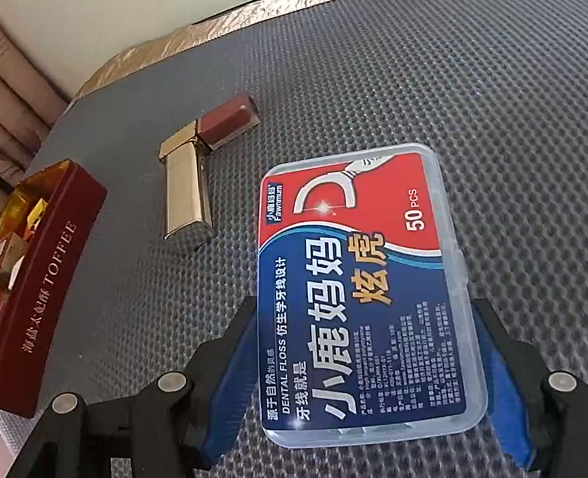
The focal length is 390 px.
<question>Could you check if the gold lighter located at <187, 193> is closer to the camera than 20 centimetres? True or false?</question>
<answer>False</answer>
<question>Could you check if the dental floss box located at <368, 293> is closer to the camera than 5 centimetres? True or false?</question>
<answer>False</answer>
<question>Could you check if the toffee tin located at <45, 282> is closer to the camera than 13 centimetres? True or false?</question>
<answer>False</answer>
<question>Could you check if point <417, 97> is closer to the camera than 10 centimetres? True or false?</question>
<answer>False</answer>
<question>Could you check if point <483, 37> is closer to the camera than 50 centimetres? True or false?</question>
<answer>True</answer>
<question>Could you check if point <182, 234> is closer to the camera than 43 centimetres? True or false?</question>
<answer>True</answer>
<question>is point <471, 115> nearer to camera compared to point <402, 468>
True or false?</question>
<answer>False</answer>
